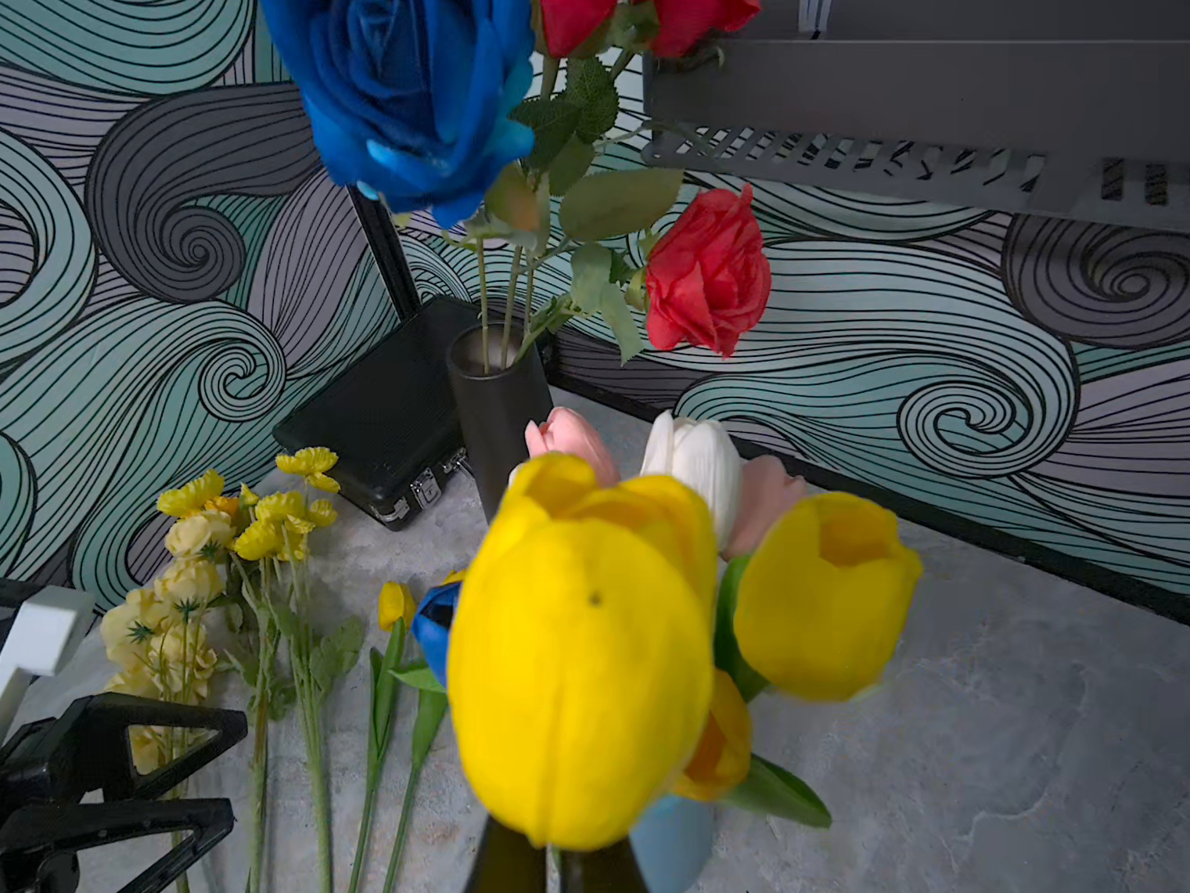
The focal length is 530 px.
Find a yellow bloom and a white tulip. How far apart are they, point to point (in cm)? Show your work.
Yellow bloom: at (832, 573), depth: about 10.6 cm
White tulip: at (692, 452), depth: about 17.5 cm
Difference in the image plane: about 2.4 cm
Depth difference = 17.5 - 10.6 = 6.9 cm
Total distance = sqrt(difference in the image plane^2 + depth difference^2) = sqrt(2.4^2 + 6.9^2) = 7.3 cm
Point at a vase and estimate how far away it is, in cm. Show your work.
Position in the image: (504, 397)
Edges: (461, 428), (551, 407)
Size in pixels = sqrt((551 - 461)^2 + (428 - 407)^2) = 92 px
Physical size: about 7.9 cm
Depth = focal length * physical size / size in pixels = 530 * 7.9 / 92 = 45.5 cm
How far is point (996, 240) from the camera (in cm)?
38.1
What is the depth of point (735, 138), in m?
0.274
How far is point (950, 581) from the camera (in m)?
0.469
